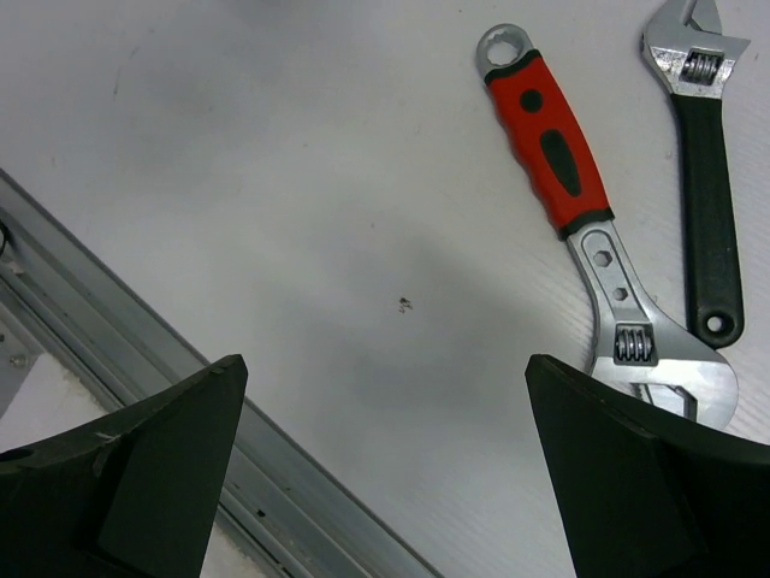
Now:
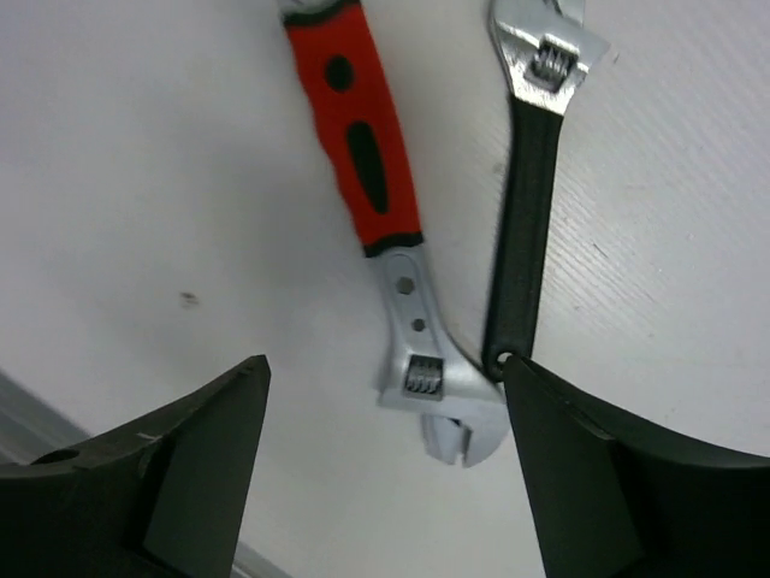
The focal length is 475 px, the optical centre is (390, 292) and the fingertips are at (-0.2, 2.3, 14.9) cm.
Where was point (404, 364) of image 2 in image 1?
[612, 332]
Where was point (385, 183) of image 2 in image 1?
[576, 171]
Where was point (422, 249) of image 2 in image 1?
[614, 224]
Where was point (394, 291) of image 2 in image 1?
[592, 264]
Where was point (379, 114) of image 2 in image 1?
[566, 123]
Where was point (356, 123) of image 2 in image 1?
[548, 131]
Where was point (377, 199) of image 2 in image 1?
[570, 185]
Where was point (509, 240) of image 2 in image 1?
[695, 208]
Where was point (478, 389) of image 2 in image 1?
[694, 352]
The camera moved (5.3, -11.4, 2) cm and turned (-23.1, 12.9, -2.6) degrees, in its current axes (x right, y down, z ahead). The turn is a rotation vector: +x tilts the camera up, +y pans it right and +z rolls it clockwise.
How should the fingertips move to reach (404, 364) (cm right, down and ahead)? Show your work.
Match in image 1: (612, 332)
Lens distortion: small
With the camera's turn undone = (612, 332) rotated by (23.1, -12.9, 2.6) degrees = (500, 146)
Shift in y = 146 - 364 = -218 px
Pixels from centre = 146 - 292 = -146 px
Depth = (focal length * move down - pixels from centre * move ahead) / shift = (475 * (-11.4) - (-146) * 2) / (-218) = (-5415 - (-292)) / (-218) = -5123 / (-218) = 23.5 cm
Right of the camera = (x - centre x) * depth / focal length = (404 - 390) * 23.5 / 475 = 0.7 cm
Down from the camera = (y - centre y) * depth / focal length = (364 - 292) * 23.5 / 475 = 3.6 cm
From the fingertips = (right, down, depth) - fingertips = (0.7, 3.6, 23.5) - (-0.2, 2.3, 14.9) = (0.9, 1.3, 8.6) cm
If I closed now, would that point be between the fingertips? no
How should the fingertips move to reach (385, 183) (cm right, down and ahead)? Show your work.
Match in image 1: (576, 171)
Lens distortion: small
With the camera's turn undone = (576, 171) rotated by (23.1, -12.9, 2.6) degrees = (495, -45)
Shift in y = -45 - 183 = -228 px
Pixels from centre = -45 - 292 = -337 px
Depth = (focal length * move down - pixels from centre * move ahead) / shift = (475 * (-11.4) - (-337) * 2) / (-228) = (-5415 - (-674)) / (-228) = -4741 / (-228) = 20.8 cm
Right of the camera = (x - centre x) * depth / focal length = (385 - 390) * 20.8 / 475 = -0.2 cm
Down from the camera = (y - centre y) * depth / focal length = (183 - 292) * 20.8 / 475 = -4.8 cm
From the fingertips = (right, down, depth) - fingertips = (-0.2, -4.8, 20.8) - (-0.2, 2.3, 14.9) = (0.0, -7.1, 5.9) cm
If I closed now, would that point be between the fingertips? no
